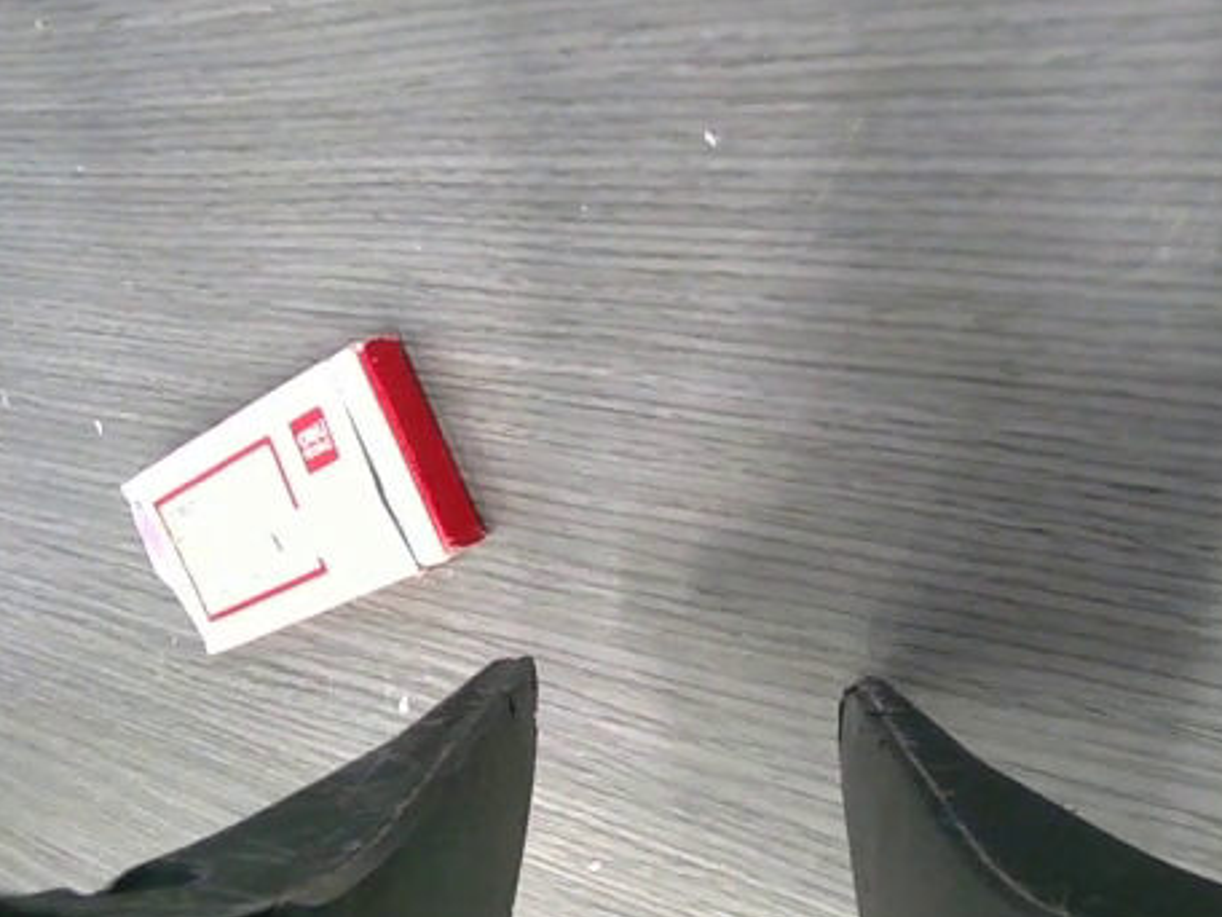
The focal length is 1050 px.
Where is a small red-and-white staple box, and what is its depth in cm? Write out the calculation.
Pixel: (328, 494)
Edges: (255, 403), (343, 602)
Size in the image = √((343 - 255)² + (602 - 403)²) = 218 px
Real size ≈ 3.8 cm
Distance from the camera = focal length · real size / size in the image = 1050 · 3.8 / 218 = 18.3 cm
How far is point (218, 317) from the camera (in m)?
0.198
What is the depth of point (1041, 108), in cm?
12.1
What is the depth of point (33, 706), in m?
0.280
